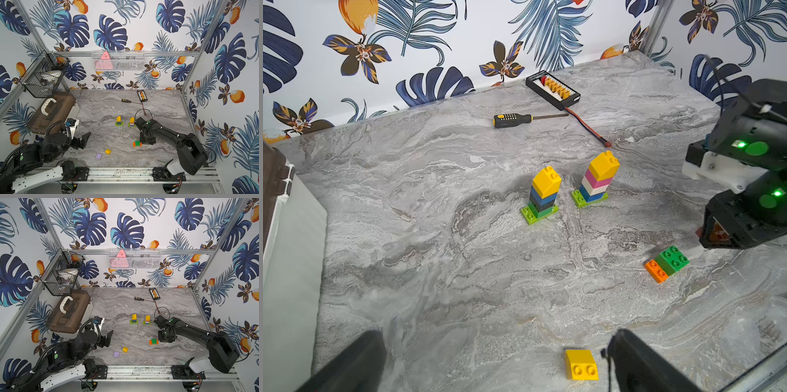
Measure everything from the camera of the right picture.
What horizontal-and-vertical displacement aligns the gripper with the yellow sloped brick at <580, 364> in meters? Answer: 0.104m right and 0.215m down.
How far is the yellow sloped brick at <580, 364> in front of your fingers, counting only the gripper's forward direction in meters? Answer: I'd say 0.127m.
